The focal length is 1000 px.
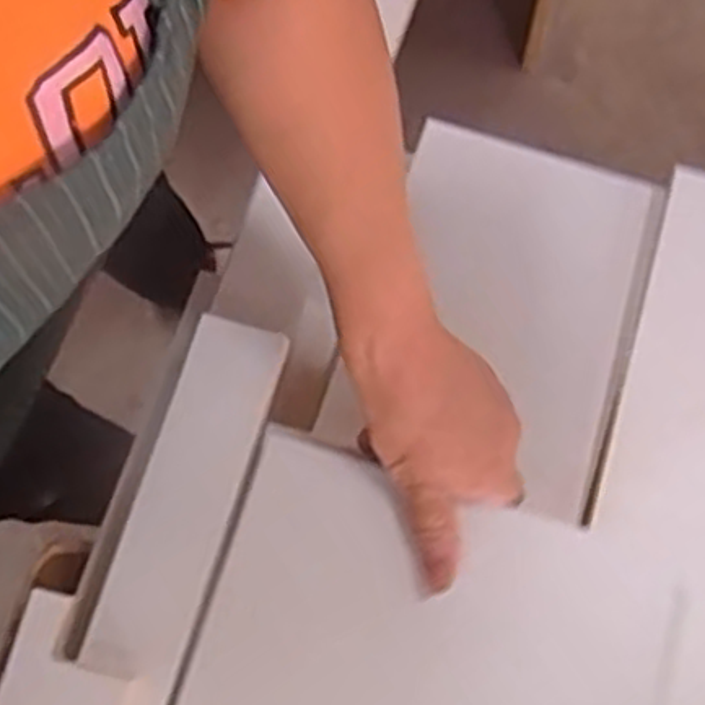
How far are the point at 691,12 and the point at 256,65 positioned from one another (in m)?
1.149

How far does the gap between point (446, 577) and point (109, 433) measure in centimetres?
59.7

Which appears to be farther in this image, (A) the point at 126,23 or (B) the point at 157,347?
(B) the point at 157,347

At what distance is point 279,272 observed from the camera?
1.977 ft

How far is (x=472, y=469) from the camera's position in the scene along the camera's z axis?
0.492m

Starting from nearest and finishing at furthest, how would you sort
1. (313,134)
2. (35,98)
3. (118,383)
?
(35,98) < (313,134) < (118,383)

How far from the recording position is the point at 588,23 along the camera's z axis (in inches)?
54.58

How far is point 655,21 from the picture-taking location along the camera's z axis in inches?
54.55

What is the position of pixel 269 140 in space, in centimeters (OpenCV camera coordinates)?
(-3.7, -9.4, 43.8)

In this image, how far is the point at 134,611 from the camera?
500 millimetres

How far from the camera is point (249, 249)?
0.595 meters

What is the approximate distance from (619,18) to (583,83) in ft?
0.352

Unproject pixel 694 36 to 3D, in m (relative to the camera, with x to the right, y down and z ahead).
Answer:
(0.482, -0.445, 1.378)

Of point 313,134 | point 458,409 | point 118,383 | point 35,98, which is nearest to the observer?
point 35,98

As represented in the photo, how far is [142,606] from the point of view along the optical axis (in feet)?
1.645

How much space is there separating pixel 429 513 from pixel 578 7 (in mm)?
1092

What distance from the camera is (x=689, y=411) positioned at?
1.831ft

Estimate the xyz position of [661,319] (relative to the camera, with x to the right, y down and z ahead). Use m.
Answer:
(0.182, -0.019, 0.582)

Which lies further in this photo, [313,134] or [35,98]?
[313,134]

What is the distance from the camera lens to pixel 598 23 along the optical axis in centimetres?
138.7

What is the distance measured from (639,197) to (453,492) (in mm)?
233

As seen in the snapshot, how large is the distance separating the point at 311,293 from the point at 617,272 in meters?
0.186

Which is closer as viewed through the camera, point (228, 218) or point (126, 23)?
point (126, 23)
